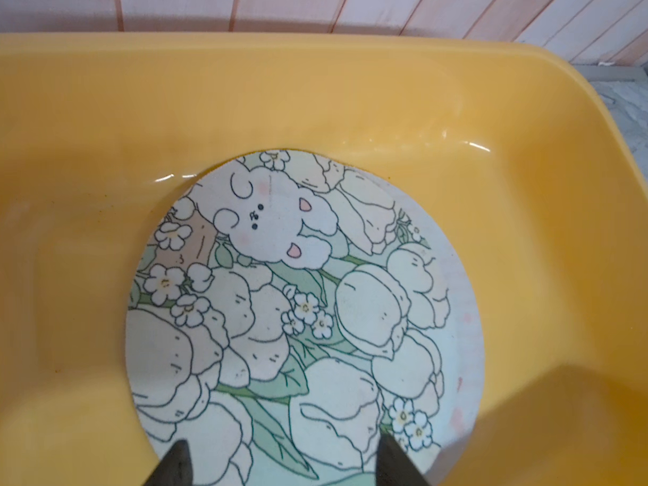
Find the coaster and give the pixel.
(297, 319)
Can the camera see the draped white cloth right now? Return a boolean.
false
